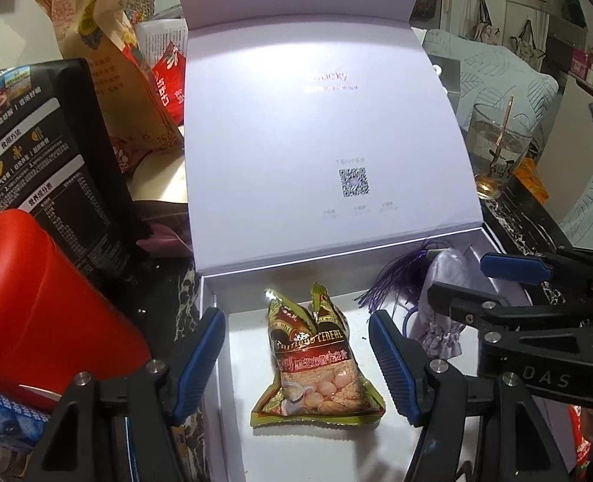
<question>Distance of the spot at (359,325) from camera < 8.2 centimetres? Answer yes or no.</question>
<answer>no</answer>
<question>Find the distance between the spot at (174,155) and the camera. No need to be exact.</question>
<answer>22 centimetres</answer>
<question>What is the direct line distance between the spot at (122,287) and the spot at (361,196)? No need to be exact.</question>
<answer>22 centimetres</answer>
